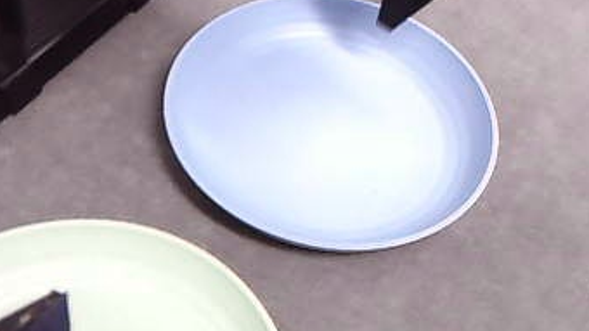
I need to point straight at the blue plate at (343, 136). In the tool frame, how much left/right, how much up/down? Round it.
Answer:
1 centimeter right, 9 centimeters down
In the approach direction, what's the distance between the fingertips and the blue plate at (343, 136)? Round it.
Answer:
34 centimeters
